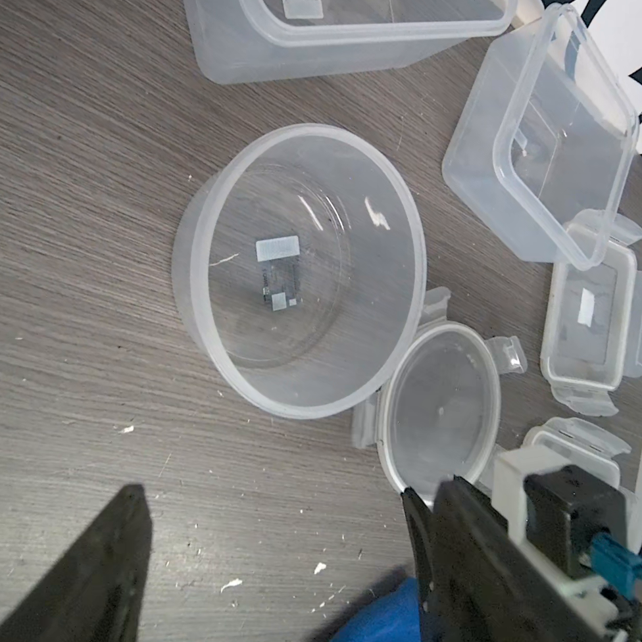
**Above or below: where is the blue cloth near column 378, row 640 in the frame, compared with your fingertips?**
The blue cloth near column 378, row 640 appears below the fingertips in the frame.

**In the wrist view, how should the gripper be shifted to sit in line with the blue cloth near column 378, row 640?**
Along its own axes, the gripper should go toward the blue cloth near column 378, row 640 by 80 mm right and 327 mm down.

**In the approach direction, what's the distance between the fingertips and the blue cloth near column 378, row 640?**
The gripper's remaining advance to be level with the blue cloth near column 378, row 640 is 126 mm.

